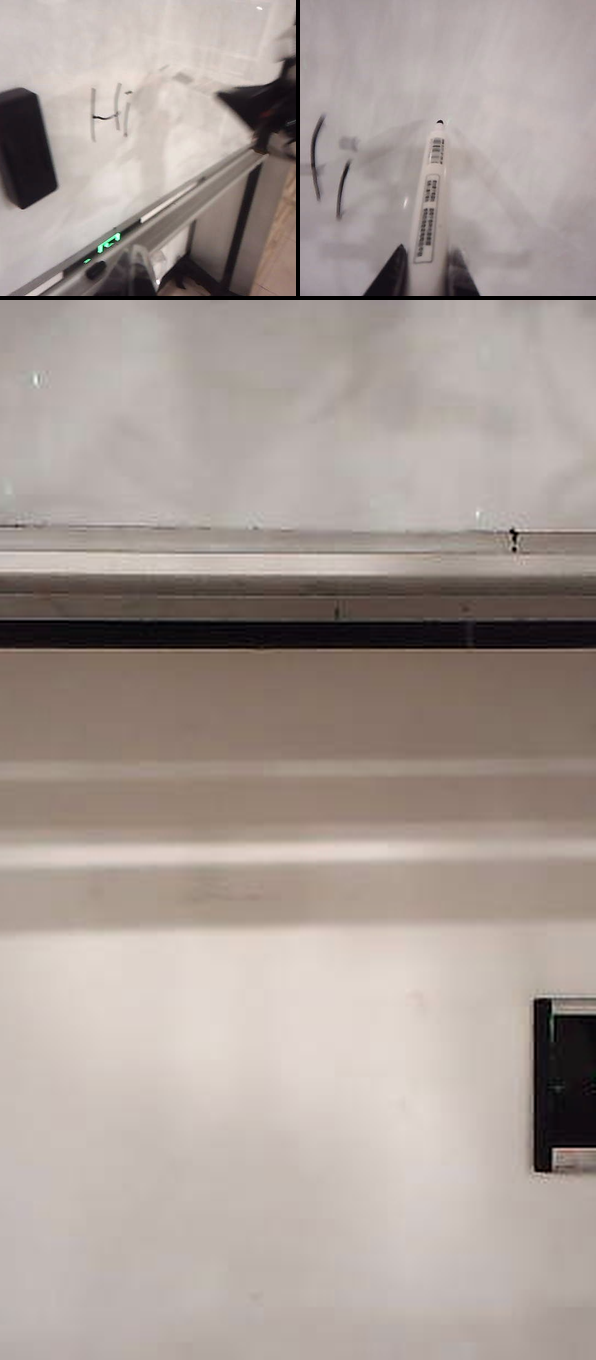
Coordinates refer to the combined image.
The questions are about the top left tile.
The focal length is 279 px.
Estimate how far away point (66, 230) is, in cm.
41.8
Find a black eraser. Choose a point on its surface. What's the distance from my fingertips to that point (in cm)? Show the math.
Where the fingertips would meet: pixel (129, 260), depth ≈ 9.5 cm
Black eraser: pixel (15, 145), depth ≈ 27.6 cm
Ahead = object depth - fingertip depth = 27.6 - 9.5 = 18.1 cm
Right of the fingertips ≈ -12.9 cm
Down from the fingertips ≈ -4.1 cm
Total distance = √(ahead² + right² + down²) = √(18.1² + (-12.9)² + (-4.1)²) = 22.6 cm
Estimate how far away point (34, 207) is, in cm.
35.7
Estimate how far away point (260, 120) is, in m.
0.347
